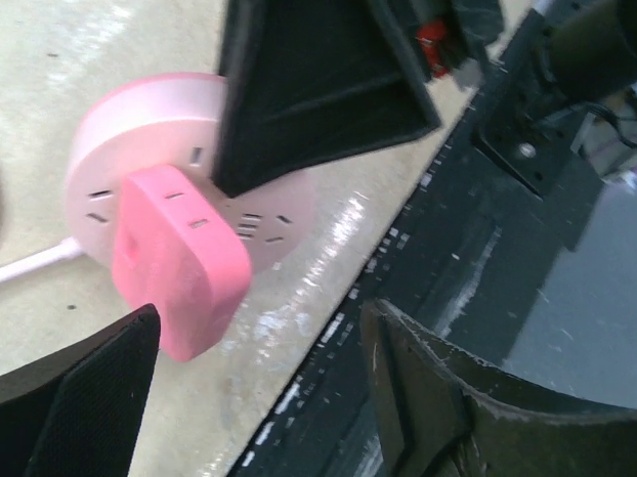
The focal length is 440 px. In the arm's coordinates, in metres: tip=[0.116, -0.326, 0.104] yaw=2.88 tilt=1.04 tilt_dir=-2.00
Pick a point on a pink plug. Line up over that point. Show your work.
Pink plug: pixel (182, 259)
Spot straight below the gripper: (225, 308)
Offset right in the image ≈ -0.029 m
Offset up in the image ≈ 0.015 m
Image right, in the arm's axes = (cos(yaw), sin(yaw)) = (cos(2.88), sin(2.88)) = (-0.966, 0.259)
Image up, in the arm's axes = (-sin(yaw), cos(yaw)) = (-0.259, -0.966)
Move = offset right × image right + offset up × image up = -0.029 × (-0.966, 0.259) + 0.015 × (-0.259, -0.966) = (0.024, -0.022) m
Target = tip + move = (0.116, -0.326) + (0.024, -0.022) = (0.140, -0.348) m
Length of the move = √(0.024² + (-0.022)²) = 0.033 m
Lined up already (within 0.02 m)? 0.033 ≥ 0.02, so no
